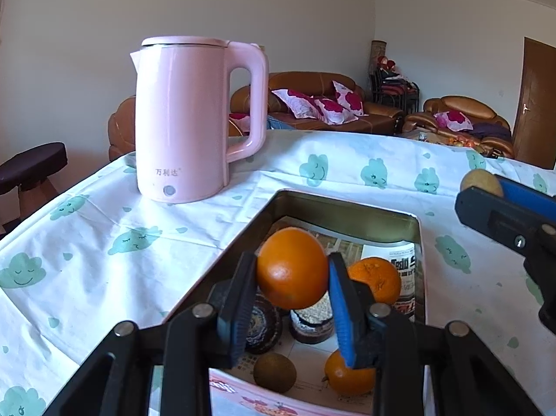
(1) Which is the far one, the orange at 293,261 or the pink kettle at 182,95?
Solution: I think the pink kettle.
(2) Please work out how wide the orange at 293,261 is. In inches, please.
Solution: I'd put it at 1.2 in.
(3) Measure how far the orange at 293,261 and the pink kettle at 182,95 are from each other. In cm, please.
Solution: Approximately 26.9 cm.
